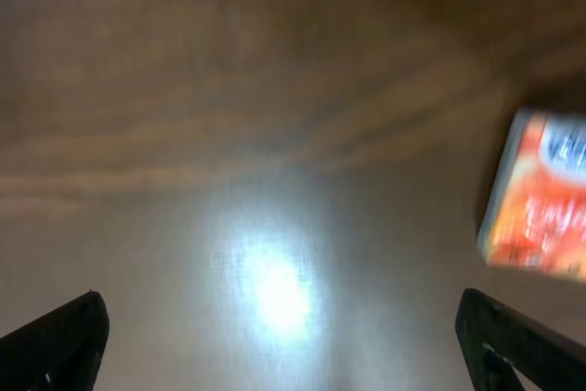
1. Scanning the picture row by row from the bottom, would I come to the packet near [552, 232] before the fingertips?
no
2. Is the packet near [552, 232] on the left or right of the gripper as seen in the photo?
right
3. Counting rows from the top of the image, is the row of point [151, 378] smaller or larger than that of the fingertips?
larger
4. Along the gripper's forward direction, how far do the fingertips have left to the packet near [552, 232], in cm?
approx. 6.4cm
